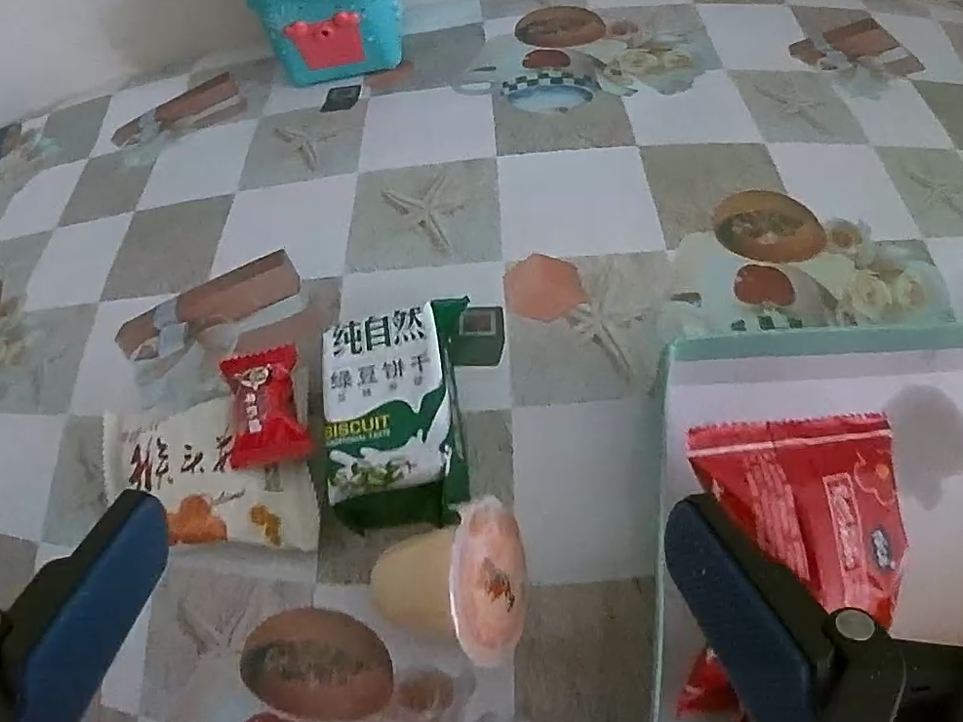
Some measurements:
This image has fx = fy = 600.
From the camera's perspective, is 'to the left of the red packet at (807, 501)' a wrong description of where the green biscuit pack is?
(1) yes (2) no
2
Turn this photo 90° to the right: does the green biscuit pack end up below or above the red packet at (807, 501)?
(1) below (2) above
2
